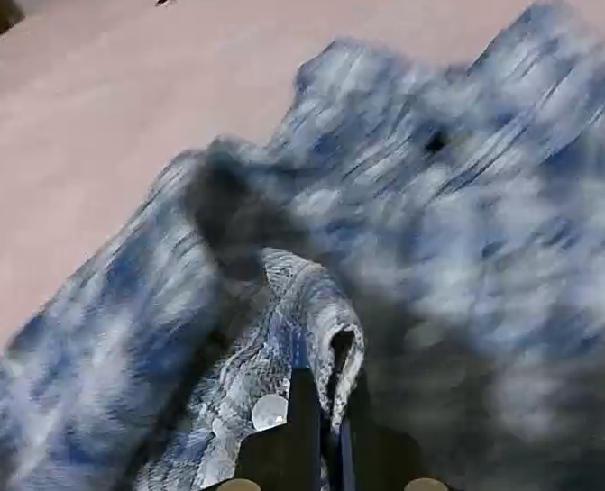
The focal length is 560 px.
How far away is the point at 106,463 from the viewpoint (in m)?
0.165

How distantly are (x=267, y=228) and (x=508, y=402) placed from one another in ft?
0.512

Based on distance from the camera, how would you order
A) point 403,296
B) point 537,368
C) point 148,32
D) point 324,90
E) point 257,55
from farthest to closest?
point 148,32
point 257,55
point 324,90
point 403,296
point 537,368

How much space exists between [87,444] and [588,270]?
20.2 cm

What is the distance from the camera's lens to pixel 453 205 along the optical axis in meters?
0.260

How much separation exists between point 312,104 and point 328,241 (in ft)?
0.284

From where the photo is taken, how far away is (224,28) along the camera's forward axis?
530 mm

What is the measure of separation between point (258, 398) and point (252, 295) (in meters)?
0.038

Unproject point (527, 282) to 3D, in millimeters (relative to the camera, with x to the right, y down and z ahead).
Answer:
(92, 15, 215)

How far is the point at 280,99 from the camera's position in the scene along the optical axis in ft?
1.276

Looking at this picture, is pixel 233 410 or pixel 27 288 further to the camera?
pixel 27 288

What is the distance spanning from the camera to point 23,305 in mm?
324

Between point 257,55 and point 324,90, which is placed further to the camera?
point 257,55

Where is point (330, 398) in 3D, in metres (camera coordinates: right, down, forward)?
(0.006, 0.032, 0.112)

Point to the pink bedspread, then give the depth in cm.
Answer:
[230, 19], 54.5 cm

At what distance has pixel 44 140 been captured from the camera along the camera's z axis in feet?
1.625

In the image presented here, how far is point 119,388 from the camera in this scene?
0.174m

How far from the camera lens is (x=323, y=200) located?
295mm
